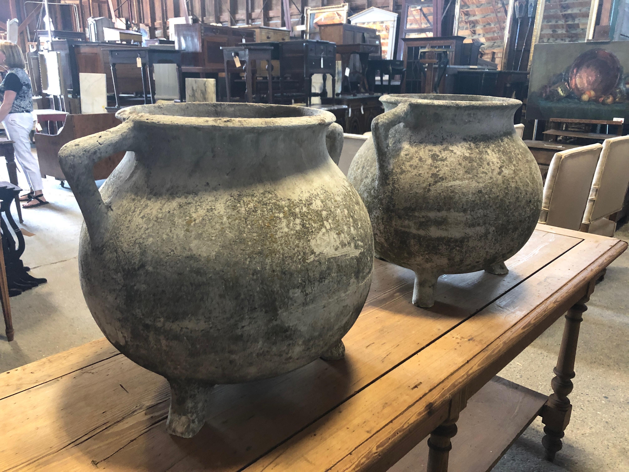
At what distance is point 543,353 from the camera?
7.69 ft

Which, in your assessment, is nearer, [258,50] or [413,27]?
[258,50]

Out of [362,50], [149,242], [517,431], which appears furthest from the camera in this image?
[362,50]

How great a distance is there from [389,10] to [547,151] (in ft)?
15.1

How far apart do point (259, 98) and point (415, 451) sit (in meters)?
5.57

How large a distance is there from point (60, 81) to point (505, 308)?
7854mm

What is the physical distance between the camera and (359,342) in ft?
3.46

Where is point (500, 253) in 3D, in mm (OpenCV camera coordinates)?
(441, 41, 1146)

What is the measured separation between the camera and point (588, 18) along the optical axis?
5.44 metres

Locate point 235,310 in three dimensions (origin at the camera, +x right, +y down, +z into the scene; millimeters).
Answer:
(-106, 101, 653)

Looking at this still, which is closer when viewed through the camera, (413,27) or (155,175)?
(155,175)

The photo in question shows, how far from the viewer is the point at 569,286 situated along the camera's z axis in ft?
4.32

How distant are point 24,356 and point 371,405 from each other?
2.08m

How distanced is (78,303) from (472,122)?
8.30 feet

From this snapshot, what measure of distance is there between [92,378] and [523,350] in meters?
2.02

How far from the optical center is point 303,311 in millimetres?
695

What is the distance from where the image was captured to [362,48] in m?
7.00

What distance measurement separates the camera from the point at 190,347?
67cm

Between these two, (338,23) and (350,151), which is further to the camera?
(338,23)

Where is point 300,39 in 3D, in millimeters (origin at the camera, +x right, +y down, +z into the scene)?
(-230, -3282, 8039)

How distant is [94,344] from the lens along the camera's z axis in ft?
3.44

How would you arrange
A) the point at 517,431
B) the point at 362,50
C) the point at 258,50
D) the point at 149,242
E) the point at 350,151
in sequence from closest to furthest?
1. the point at 149,242
2. the point at 517,431
3. the point at 350,151
4. the point at 258,50
5. the point at 362,50

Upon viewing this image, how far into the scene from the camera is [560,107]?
479 centimetres
